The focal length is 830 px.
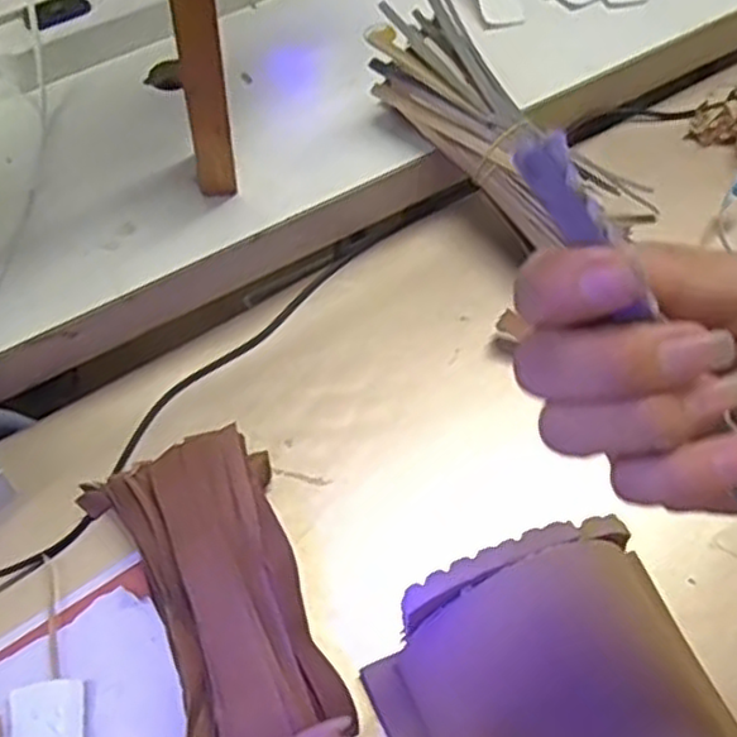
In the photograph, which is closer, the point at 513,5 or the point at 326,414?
the point at 326,414

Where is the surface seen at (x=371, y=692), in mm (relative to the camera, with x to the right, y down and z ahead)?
(1, 167, 413)

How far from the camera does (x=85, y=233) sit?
0.55 m

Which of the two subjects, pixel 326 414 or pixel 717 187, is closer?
pixel 326 414

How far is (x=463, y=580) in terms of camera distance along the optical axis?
13.61 inches

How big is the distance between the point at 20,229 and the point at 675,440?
47.7cm

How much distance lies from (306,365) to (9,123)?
0.920 feet

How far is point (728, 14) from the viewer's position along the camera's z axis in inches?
26.33

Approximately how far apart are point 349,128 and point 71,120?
196mm

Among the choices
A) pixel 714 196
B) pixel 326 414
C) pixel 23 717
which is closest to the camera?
pixel 23 717

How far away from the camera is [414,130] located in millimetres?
600

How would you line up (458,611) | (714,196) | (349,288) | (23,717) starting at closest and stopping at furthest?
(458,611)
(23,717)
(349,288)
(714,196)

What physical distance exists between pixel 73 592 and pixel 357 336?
235 millimetres

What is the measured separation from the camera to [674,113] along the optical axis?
2.175 feet

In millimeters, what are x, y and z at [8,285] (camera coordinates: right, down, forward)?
(-226, -51, 524)

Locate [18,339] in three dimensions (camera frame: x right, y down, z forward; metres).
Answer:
(-0.211, -0.017, 0.501)

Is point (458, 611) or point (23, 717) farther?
point (23, 717)

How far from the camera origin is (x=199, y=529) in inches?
16.31

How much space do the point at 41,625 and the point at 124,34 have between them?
0.44 metres

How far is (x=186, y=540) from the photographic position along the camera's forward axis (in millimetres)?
412

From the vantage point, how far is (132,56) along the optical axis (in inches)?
25.54

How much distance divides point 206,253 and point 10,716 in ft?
0.98

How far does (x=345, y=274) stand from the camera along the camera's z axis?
0.57 metres
